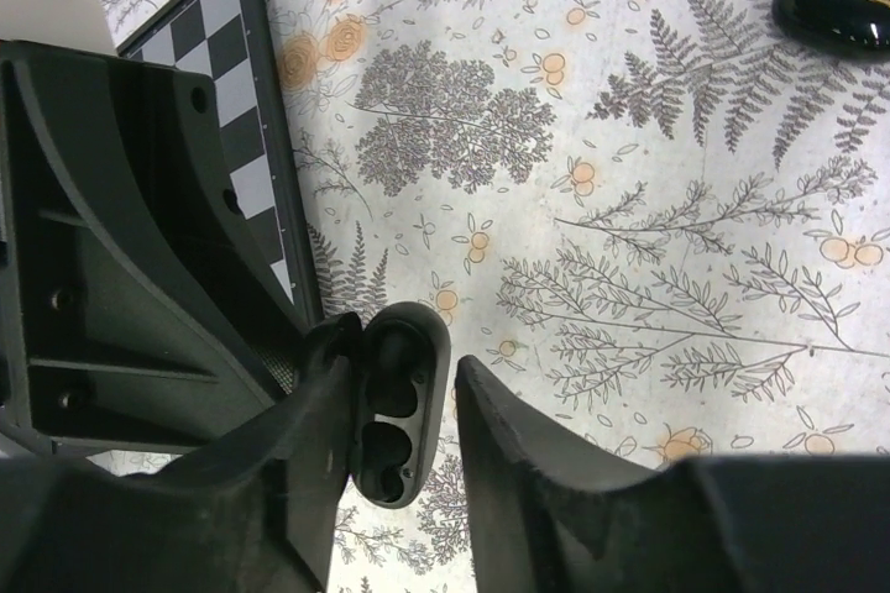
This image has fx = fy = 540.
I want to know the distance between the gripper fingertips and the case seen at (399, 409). The gap is 1.3 centimeters.
